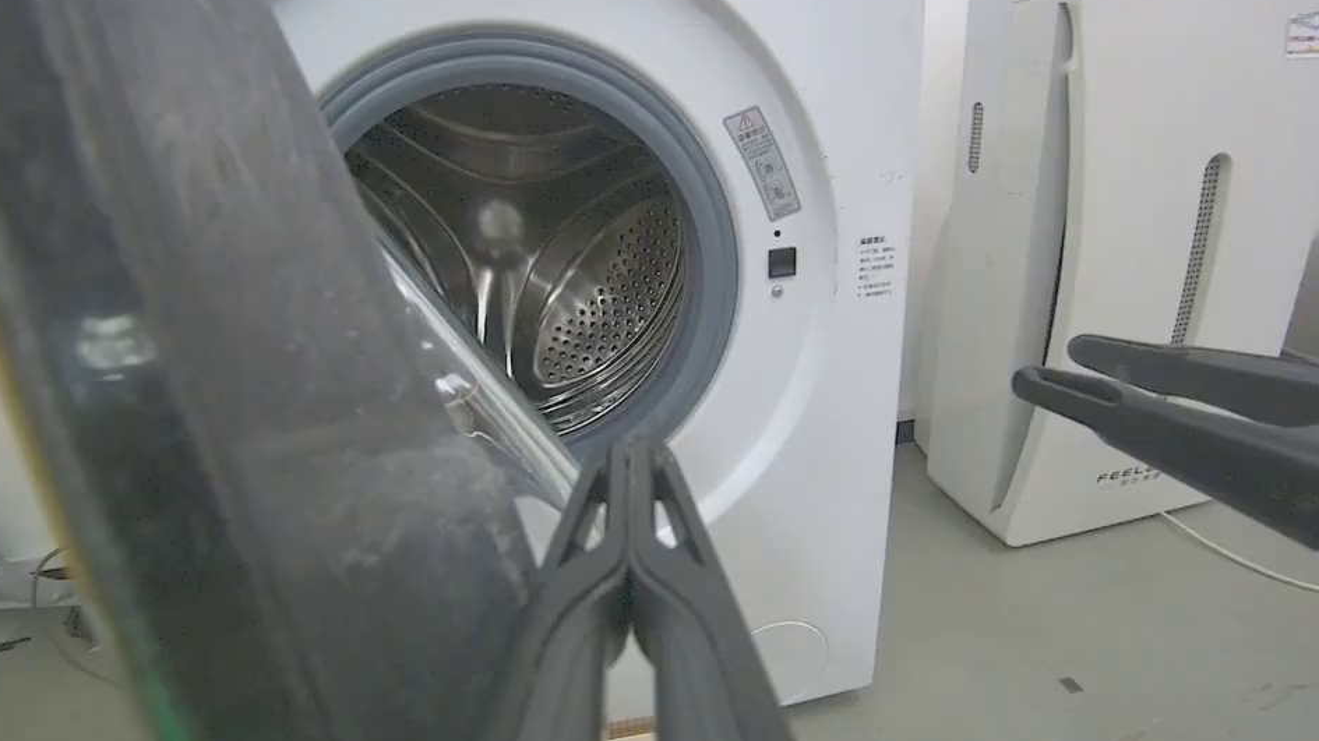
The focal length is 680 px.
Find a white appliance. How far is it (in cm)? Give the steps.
Position in the image: (1154, 214)
Endpoints: (942, 215), (1304, 263)
Apparent size = sqrt((1304 - 942)**2 + (263 - 215)**2) = 365 px
Physical size ~ 41.7 cm
Distance from the camera = focal length * physical size / apparent size = 680 * 41.7 / 365 = 77.7 cm
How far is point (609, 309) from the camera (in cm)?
86.2
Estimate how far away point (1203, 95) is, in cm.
66.4
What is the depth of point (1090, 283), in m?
0.735
